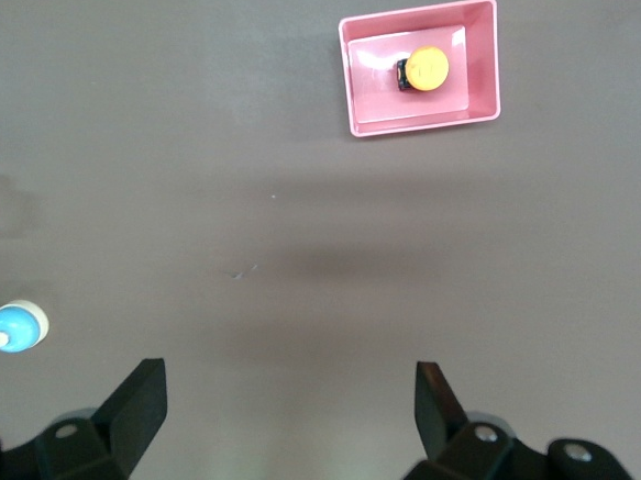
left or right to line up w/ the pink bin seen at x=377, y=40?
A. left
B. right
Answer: B
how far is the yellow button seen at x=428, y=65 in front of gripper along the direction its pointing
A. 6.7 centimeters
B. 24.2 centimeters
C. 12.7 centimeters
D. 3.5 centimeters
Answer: B
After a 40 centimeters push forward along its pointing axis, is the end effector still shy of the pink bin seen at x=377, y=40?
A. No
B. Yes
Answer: A
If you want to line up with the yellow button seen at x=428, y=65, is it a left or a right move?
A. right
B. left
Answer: A
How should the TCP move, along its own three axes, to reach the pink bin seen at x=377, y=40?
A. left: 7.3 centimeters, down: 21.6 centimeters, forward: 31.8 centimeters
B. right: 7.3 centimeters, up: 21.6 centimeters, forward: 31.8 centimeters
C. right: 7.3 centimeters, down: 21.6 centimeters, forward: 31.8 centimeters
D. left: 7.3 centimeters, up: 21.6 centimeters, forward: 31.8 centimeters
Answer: B
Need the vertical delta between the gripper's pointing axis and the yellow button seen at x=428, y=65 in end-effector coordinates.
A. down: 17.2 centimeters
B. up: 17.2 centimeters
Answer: B
